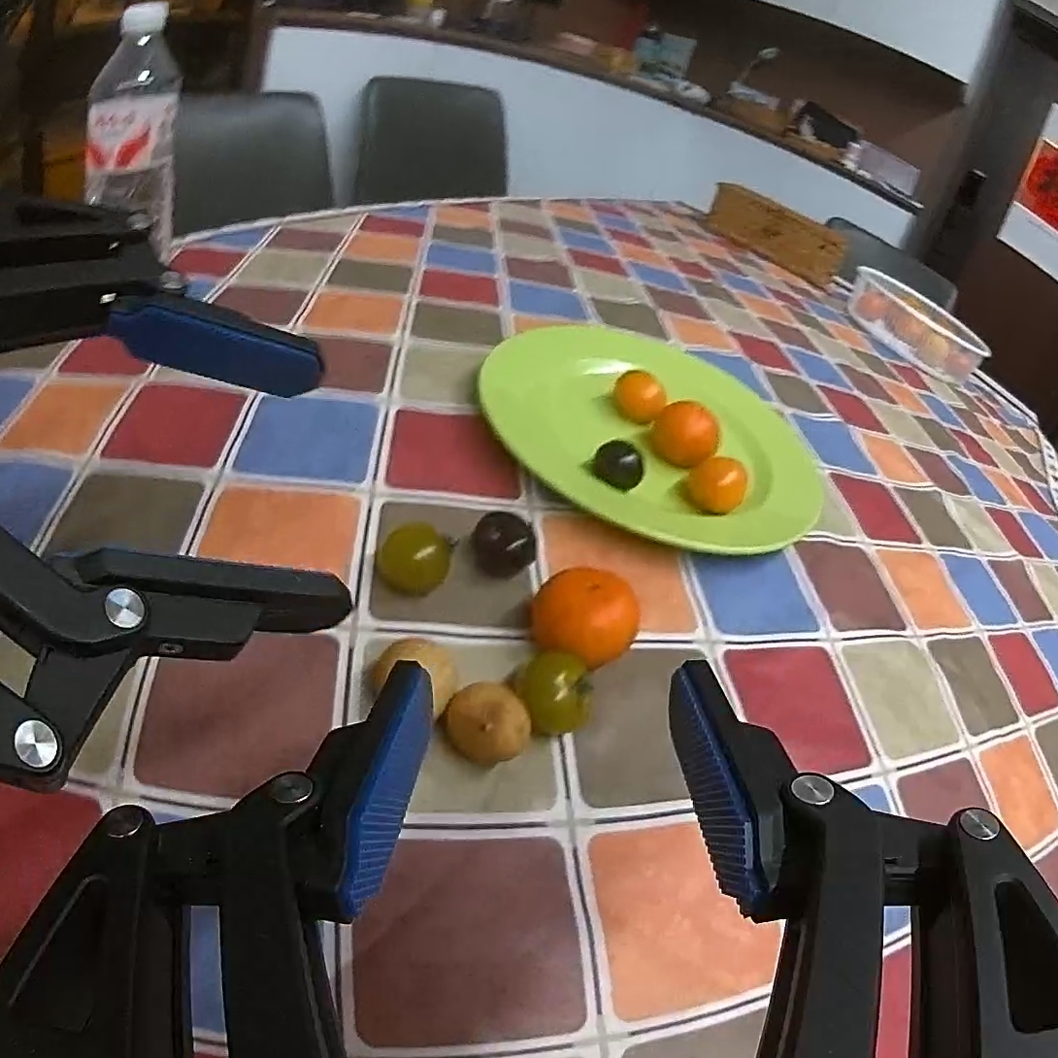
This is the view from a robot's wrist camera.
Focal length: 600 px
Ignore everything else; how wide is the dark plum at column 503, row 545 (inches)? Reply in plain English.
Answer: The estimated width of the dark plum at column 503, row 545 is 1.1 in.
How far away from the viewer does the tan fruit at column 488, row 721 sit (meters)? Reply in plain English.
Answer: The depth of the tan fruit at column 488, row 721 is 0.176 m.
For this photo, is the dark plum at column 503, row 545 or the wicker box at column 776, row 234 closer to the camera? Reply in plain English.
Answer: When the dark plum at column 503, row 545 and the wicker box at column 776, row 234 are compared by distance to the camera, the closer is the dark plum.
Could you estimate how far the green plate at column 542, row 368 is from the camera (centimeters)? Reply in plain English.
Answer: Looking through the camera, the green plate at column 542, row 368 is about 36.9 cm away.
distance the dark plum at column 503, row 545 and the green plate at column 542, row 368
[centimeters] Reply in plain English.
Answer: The 3D distance between the dark plum at column 503, row 545 and the green plate at column 542, row 368 comes to 16.6 cm.
